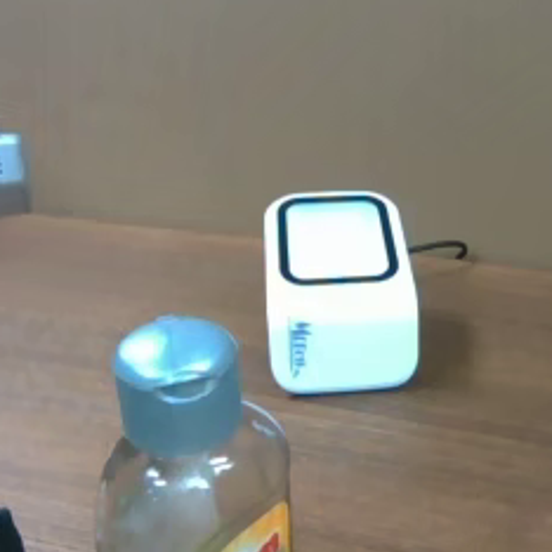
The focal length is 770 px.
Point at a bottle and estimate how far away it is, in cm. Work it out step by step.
Location: (192, 513)
Edges: (97, 518), (288, 505)
Size in the image = √((288 − 97)² + (518 − 505)²) = 191 px
Physical size ≈ 5.2 cm
Distance from the camera = focal length × physical size ÷ size in the image = 770 × 5.2 ÷ 191 = 21.0 cm
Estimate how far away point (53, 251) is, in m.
0.66
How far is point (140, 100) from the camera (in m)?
0.67
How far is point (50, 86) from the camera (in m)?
0.68
